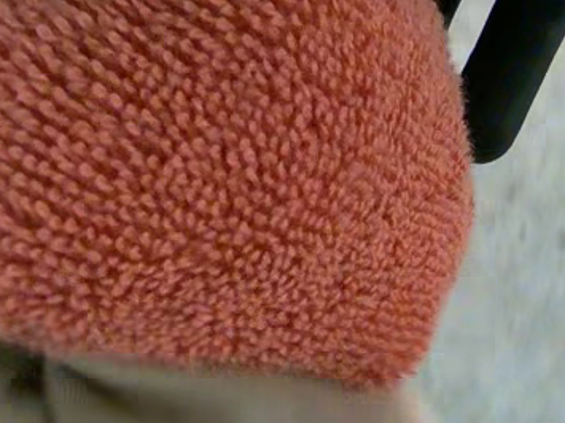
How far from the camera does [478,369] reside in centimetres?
47.7

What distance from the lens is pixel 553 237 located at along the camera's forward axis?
18.51 inches

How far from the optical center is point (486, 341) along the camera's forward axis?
47.6cm

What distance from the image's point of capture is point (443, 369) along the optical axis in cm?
47.9

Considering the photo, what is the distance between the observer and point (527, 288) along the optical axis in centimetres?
47.3

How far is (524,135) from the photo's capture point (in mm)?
471

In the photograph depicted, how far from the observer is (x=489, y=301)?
18.71 inches

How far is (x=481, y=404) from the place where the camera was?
1.567 ft
